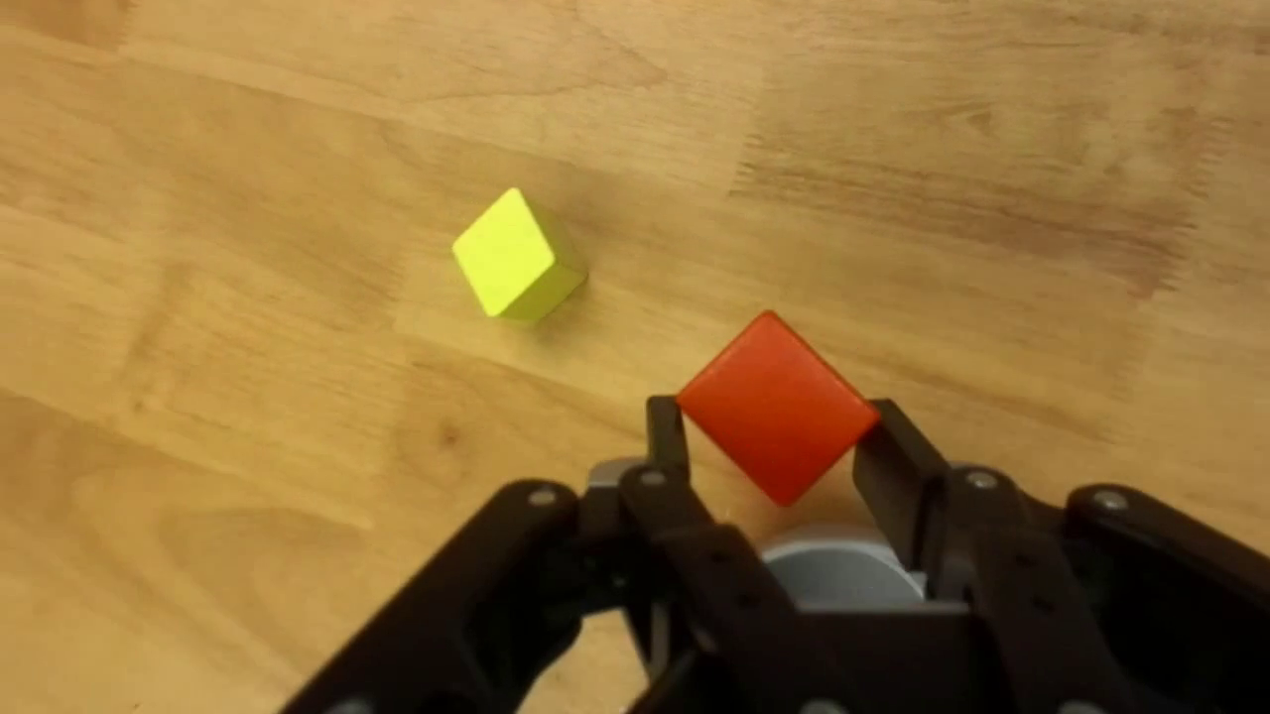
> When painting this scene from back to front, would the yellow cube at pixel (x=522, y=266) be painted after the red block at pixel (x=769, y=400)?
no
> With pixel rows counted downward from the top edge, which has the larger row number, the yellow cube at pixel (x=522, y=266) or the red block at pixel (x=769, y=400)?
the red block
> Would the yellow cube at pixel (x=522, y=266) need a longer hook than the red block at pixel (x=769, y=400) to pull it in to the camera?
yes
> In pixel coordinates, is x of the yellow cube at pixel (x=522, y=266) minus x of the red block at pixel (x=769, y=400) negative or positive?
negative
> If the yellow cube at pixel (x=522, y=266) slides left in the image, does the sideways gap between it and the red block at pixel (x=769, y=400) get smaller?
no
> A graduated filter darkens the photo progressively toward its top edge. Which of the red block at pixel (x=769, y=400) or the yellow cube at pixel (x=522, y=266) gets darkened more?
the yellow cube
